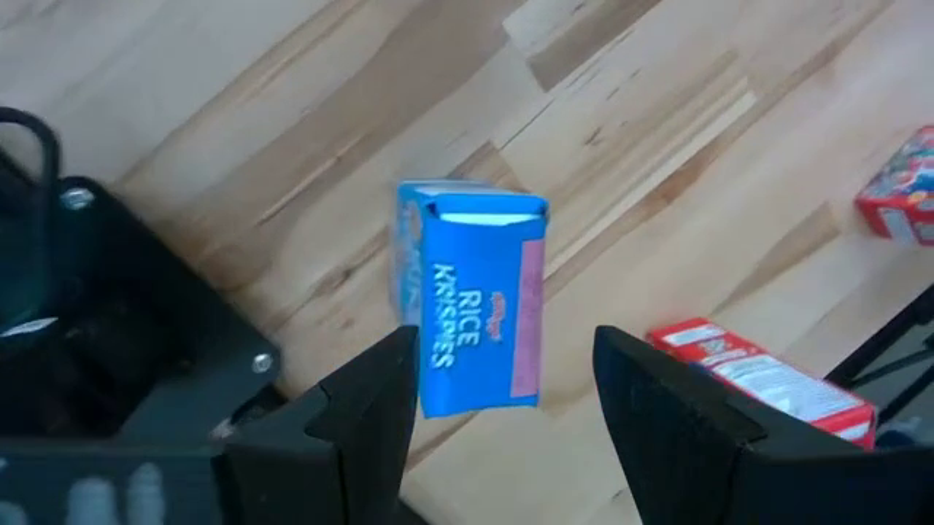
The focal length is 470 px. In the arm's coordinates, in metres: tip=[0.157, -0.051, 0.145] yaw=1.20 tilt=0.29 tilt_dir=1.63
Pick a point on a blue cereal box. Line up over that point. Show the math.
Blue cereal box: at (469, 264)
Where the gripper would land: (472, 304)
Offset right in the image ≈ -0.002 m
Offset up in the image ≈ 0.012 m
Image right, in the arm's axes = (cos(yaw), sin(yaw)) = (cos(1.20), sin(1.20)) = (0.362, 0.932)
Image up, in the arm's axes = (-sin(yaw), cos(yaw)) = (-0.932, 0.362)
Move = offset right * image right + offset up * image up = -0.002 * (0.362, 0.932) + 0.012 * (-0.932, 0.362) = (-0.012, 0.002) m
Goal = tip + move = (0.157, -0.051) + (-0.012, 0.002) = (0.145, -0.049) m
Length of the move = sqrt((-0.012)^2 + 0.002^2) = 0.012 m
Lined up before moving (within 0.02 m)? 0.012 < 0.02, so yes
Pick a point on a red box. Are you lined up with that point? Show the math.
Red box: at (815, 401)
Where the gripper would land: (472, 304)
Offset right in the image ≈ 0.175 m
Offset up in the image ≈ -0.070 m
Image right, in the arm's axes = (cos(yaw), sin(yaw)) = (cos(1.20), sin(1.20)) = (0.362, 0.932)
Image up, in the arm's axes = (-sin(yaw), cos(yaw)) = (-0.932, 0.362)
Move = offset right * image right + offset up * image up = 0.175 * (0.362, 0.932) + (-0.070) * (-0.932, 0.362) = (0.129, 0.138) m
Goal = tip + move = (0.157, -0.051) + (0.129, 0.138) = (0.286, 0.087) m
Length of the move = sqrt(0.129^2 + 0.138^2) = 0.189 m
Lined up (within 0.02 m)? 0.189 >= 0.02, so no
